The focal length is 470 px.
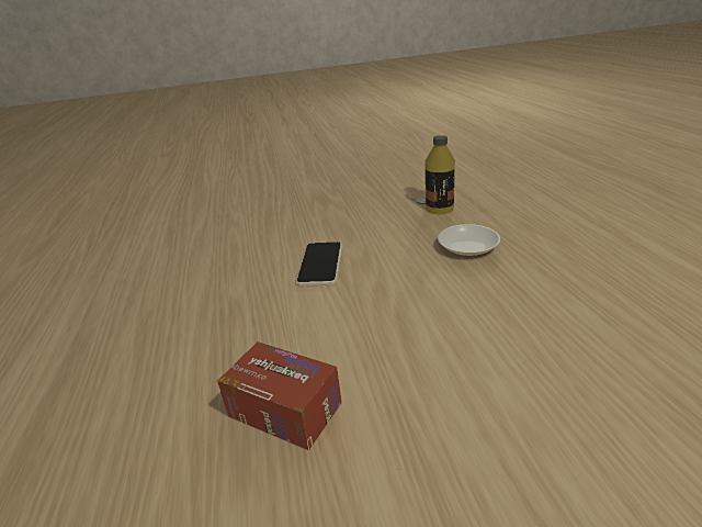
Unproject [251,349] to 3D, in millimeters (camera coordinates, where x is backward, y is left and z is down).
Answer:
(-598, 127, 110)

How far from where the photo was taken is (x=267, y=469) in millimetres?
517

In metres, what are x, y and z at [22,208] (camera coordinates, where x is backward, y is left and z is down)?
(-1.314, 0.924, -0.156)

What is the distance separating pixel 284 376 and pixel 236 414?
8.4 cm

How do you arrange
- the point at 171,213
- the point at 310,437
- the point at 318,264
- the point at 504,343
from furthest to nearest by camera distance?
the point at 171,213
the point at 318,264
the point at 504,343
the point at 310,437

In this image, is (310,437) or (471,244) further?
(471,244)

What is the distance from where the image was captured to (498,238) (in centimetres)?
87.7

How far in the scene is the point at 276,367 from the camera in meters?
0.56

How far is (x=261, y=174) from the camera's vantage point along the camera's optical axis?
1389mm

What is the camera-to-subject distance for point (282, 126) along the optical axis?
6.138 feet

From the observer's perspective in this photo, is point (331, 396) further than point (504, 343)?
No

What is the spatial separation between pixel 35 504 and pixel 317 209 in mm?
780

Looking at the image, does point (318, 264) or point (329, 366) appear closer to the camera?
point (329, 366)

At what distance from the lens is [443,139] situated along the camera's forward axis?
975 mm

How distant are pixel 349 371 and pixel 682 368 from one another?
16.72 inches

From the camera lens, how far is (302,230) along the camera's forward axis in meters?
1.03

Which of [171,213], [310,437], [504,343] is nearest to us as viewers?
[310,437]

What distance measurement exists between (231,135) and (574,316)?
1.49 metres

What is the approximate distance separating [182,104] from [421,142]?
1542mm

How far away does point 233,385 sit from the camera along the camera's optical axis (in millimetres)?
544

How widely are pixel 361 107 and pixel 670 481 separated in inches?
72.93

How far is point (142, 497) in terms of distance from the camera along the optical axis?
0.50 meters

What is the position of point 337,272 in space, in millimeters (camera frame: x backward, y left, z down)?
(-852, 25, 17)
